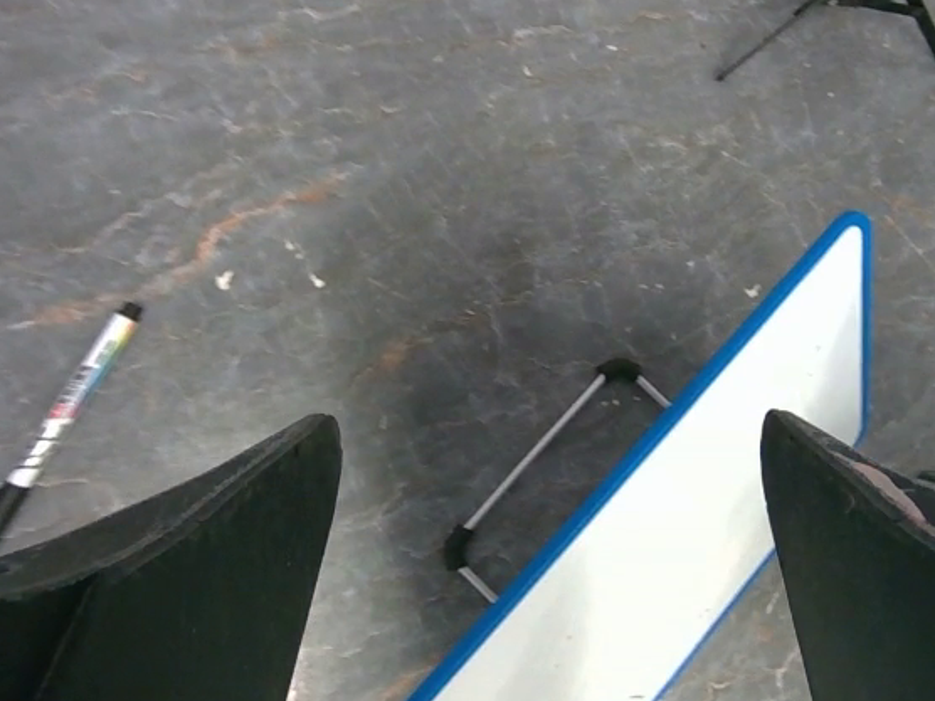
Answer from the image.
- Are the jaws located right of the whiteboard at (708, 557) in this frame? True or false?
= false
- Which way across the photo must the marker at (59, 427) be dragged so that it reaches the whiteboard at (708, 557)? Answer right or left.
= right
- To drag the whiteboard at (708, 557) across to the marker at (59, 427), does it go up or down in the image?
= up
